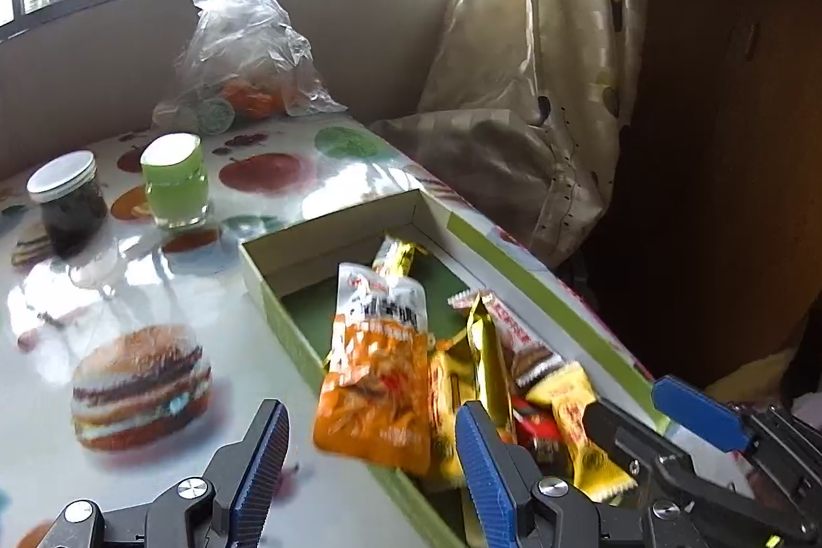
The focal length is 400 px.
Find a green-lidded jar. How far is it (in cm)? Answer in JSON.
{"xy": [173, 160], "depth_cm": 26.7}
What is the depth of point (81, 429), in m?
0.178
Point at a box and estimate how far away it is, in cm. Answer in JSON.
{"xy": [289, 266], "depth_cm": 27.2}
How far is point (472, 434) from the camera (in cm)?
10.3
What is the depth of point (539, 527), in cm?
6.8
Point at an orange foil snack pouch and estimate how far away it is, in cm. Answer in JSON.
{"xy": [372, 407], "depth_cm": 16.9}
